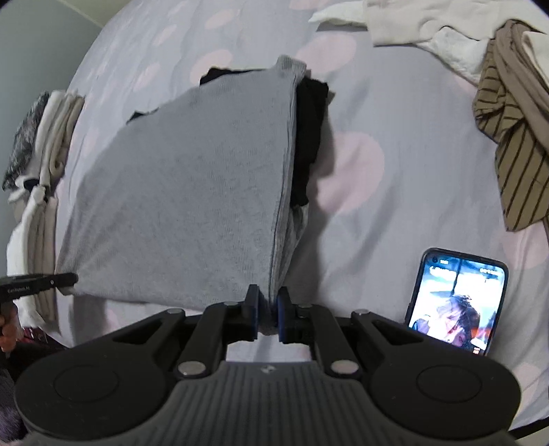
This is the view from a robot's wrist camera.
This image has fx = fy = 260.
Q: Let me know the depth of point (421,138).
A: 18 centimetres
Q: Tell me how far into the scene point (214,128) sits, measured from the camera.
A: 23 centimetres
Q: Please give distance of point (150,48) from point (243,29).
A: 29 centimetres
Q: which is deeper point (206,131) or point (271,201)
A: Point (206,131)
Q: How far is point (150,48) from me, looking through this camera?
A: 44 centimetres
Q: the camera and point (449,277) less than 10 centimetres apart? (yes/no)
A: No
